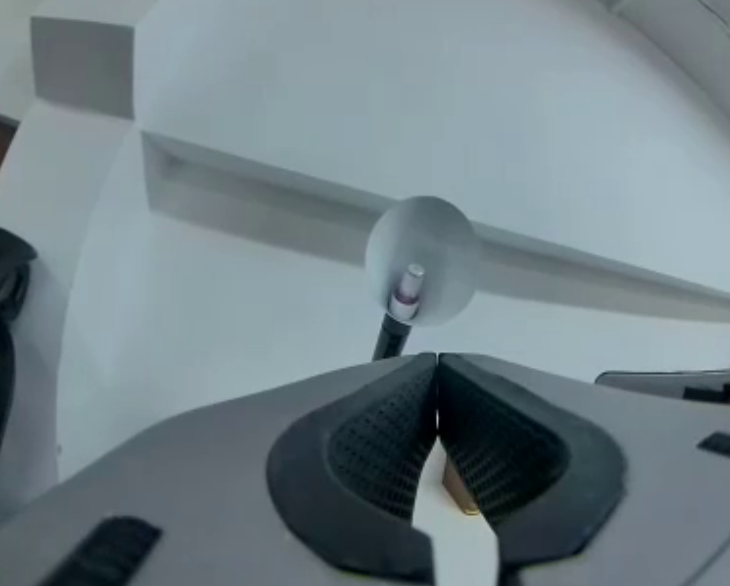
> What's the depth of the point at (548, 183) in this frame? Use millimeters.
704 millimeters
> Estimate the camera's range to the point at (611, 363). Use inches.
35.7 inches
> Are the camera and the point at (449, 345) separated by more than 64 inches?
No
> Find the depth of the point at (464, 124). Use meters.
0.670 meters
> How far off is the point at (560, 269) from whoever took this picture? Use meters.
0.884 meters
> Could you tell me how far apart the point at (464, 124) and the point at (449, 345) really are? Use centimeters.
62.4 centimeters
